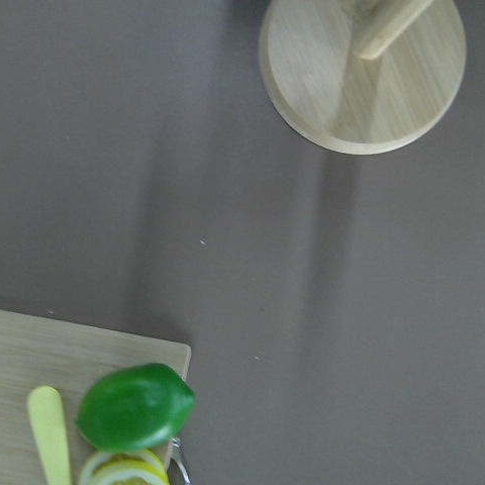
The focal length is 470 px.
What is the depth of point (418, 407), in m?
0.336
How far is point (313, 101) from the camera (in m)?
0.332
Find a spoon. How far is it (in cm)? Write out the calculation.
Position in the image: (45, 413)
Edges: (34, 438), (66, 433)
Size in the image = √((66 − 34)² + (438 − 433)²) = 32 px
True size ≈ 2.1 cm
Depth = focal length × true size ÷ size in the image = 470 × 2.1 ÷ 32 = 30.8 cm
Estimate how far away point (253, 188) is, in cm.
33.8
